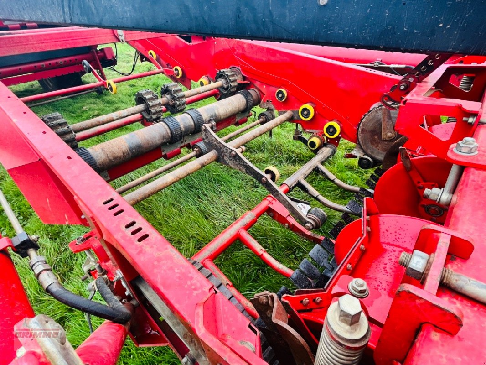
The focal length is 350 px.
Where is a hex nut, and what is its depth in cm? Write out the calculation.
Pixel: (417, 264)
Endpoints: (413, 278), (421, 251)
Size in pixels = sqrt((421 - 413)**2 + (278 - 251)**2) = 28 px
Physical size ~ 4.9 cm
Depth = focal length * physical size / size in pixels = 350 * 4.9 / 28 = 61.3 cm
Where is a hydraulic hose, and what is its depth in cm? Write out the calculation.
Pixel: (76, 299)
Endpoints: (29, 263), (129, 320)
Size in pixels = sqrt((129 - 29)**2 + (320 - 263)**2) = 115 px
Physical size ~ 26.8 cm
Depth = focal length * physical size / size in pixels = 350 * 26.8 / 115 = 81.6 cm
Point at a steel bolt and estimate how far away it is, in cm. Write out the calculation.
Pixel: (349, 309)
Endpoints: (346, 294), (352, 325)
Size in pixels = sqrt((352 - 346)**2 + (325 - 294)**2) = 32 px
Physical size ~ 5.3 cm
Depth = focal length * physical size / size in pixels = 350 * 5.3 / 32 = 58.0 cm
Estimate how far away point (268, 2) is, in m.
0.68
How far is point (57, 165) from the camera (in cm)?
99.2
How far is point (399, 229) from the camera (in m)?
1.10
